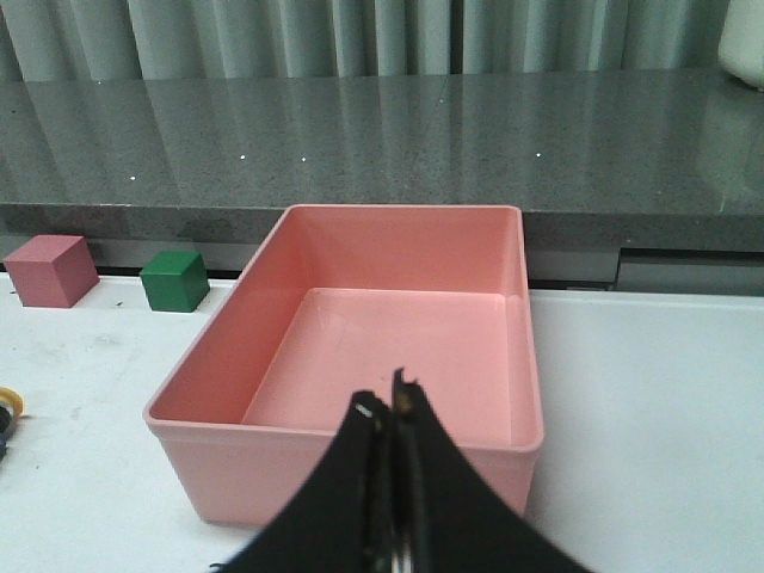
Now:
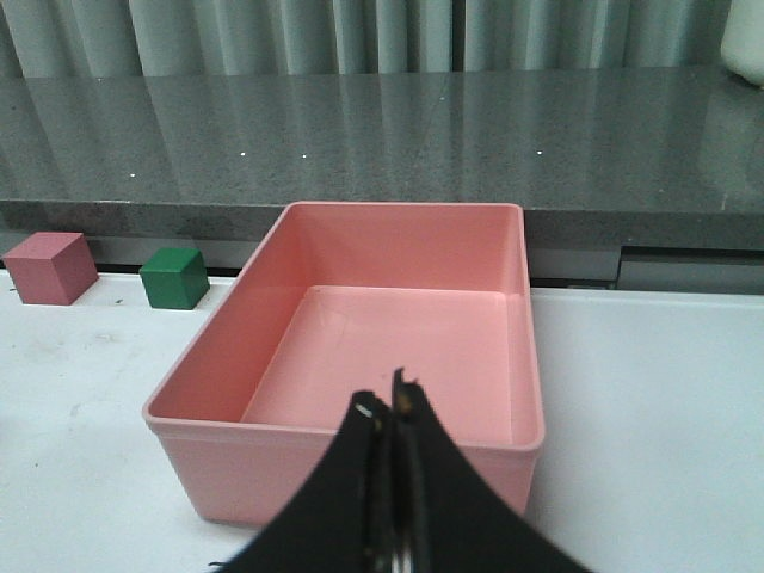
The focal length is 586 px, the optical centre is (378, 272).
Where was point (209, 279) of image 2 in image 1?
[209, 282]
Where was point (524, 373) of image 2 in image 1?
[523, 374]
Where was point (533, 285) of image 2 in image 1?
[531, 287]
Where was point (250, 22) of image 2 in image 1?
[249, 25]
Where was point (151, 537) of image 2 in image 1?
[152, 539]
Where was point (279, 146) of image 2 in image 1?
[279, 148]
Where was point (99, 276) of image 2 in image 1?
[100, 279]
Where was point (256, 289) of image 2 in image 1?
[256, 291]
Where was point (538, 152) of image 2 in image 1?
[537, 154]
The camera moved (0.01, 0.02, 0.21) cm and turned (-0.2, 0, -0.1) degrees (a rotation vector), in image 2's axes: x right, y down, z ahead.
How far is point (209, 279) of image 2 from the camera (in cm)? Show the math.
In image 1: (209, 282)
Lens distortion: small
With the camera's turn undone = (209, 282) rotated by (0.2, 0, 0.1) degrees = (209, 280)
Parallax in y = 280 − 279 = 1 px, too small to triangulate
Depth by eye ≈ 68.3 cm
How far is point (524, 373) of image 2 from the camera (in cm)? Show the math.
In image 1: (523, 374)
Lens distortion: small
With the camera's turn undone = (523, 374) rotated by (0.2, 0, 0.1) degrees = (523, 372)
Parallax in x = 523 − 524 = -1 px, too small to triangulate
Depth by eye ≈ 40.2 cm
